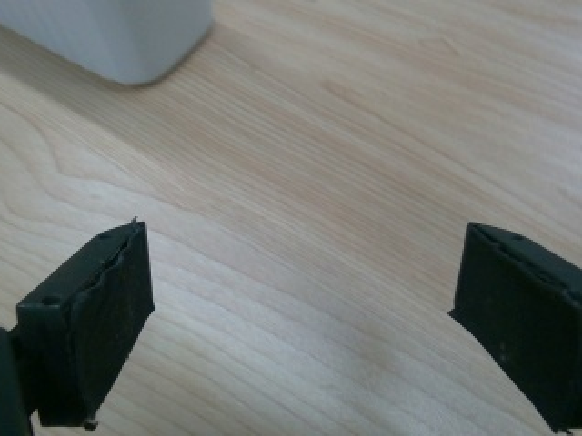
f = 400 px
Looking at pixel (424, 309) and pixel (473, 238), the camera sits closer to pixel (473, 238).
Pixel (95, 33) appears at a camera distance of 15.7 centimetres.
Relative to the camera, pixel (355, 95) sits at a depth of 19.5 centimetres.
Relative to the camera, pixel (310, 242) sits at a depth of 15.9 centimetres.
The distance from the camera to pixel (51, 113) is 17.8 centimetres.
